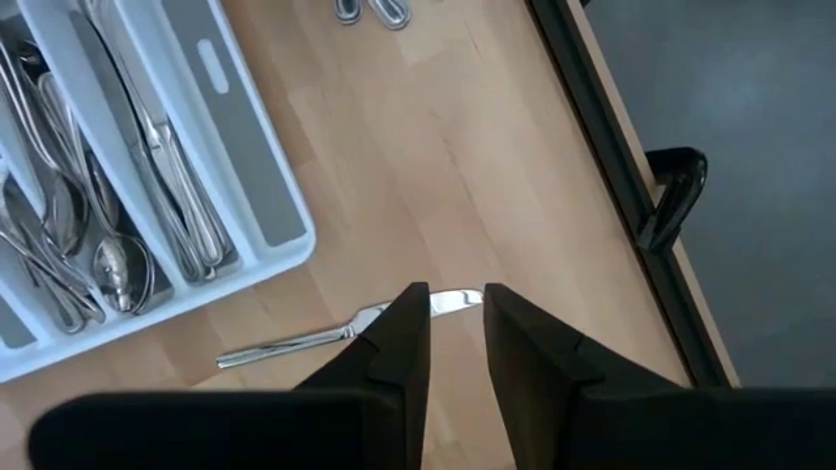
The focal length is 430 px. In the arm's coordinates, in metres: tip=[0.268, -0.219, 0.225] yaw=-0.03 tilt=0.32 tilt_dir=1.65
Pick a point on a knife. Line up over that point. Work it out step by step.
Knife: pixel (448, 300)
Spot straight below the gripper: (439, 247)
Offset right in the image ≈ 0.008 m
Offset up in the image ≈ -0.044 m
Image right, in the arm's axes = (cos(yaw), sin(yaw)) = (cos(-0.03), sin(-0.03)) = (1.000, -0.030)
Image up, in the arm's axes = (-sin(yaw), cos(yaw)) = (0.030, 1.000)
Move = offset right × image right + offset up × image up = 0.008 × (1.000, -0.030) + (-0.044) × (0.030, 1.000) = (0.007, -0.044) m
New position = tip + move = (0.268, -0.219) + (0.007, -0.044) = (0.275, -0.263) m
Length of the move = √(0.007² + (-0.044)²) = 0.045 m
Lined up before the move (within 0.02 m)? 0.045 ≥ 0.02, so no
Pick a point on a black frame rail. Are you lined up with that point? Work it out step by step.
Black frame rail: pixel (707, 372)
Spot straight below the gripper: (439, 247)
Offset right in the image ≈ 0.215 m
Offset up in the image ≈ -0.099 m
Image right, in the arm's axes = (cos(yaw), sin(yaw)) = (cos(-0.03), sin(-0.03)) = (1.000, -0.030)
Image up, in the arm's axes = (-sin(yaw), cos(yaw)) = (0.030, 1.000)
Move = offset right × image right + offset up × image up = 0.215 × (1.000, -0.030) + (-0.099) × (0.030, 1.000) = (0.212, -0.105) m
New position = tip + move = (0.268, -0.219) + (0.212, -0.105) = (0.480, -0.324) m
Length of the move = √(0.212² + (-0.105)²) = 0.237 m
Lined up (within 0.02 m)? 0.237 ≥ 0.02, so no
